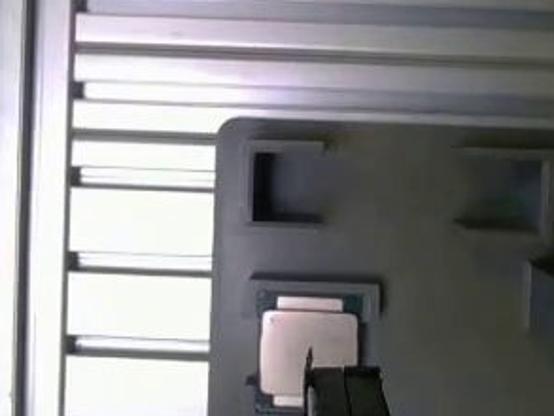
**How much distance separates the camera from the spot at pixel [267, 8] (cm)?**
33.9 centimeters

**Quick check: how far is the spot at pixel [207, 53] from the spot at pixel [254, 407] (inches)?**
6.3 inches

